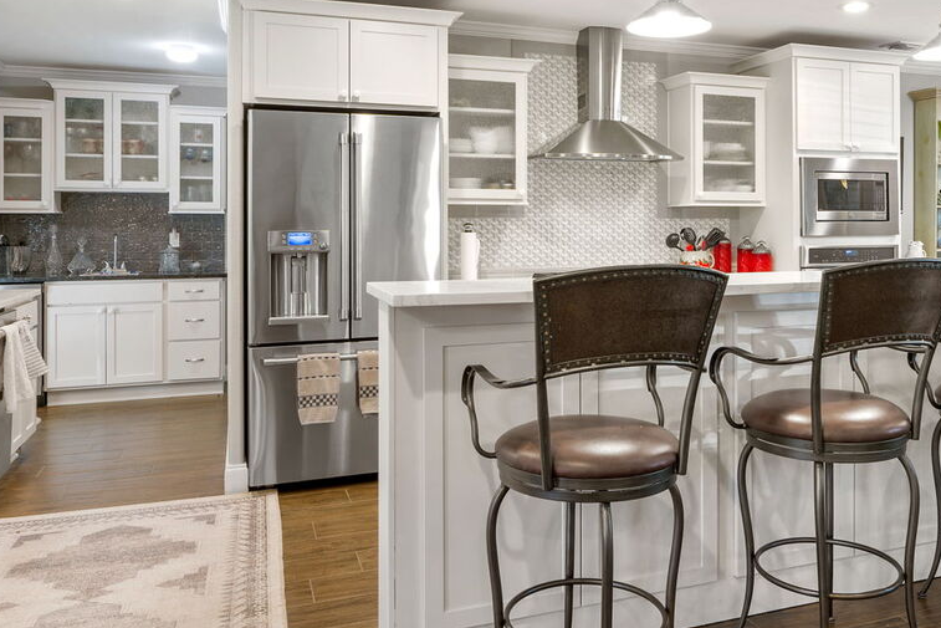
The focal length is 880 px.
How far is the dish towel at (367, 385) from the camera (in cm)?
436.7
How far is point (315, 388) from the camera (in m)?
4.254
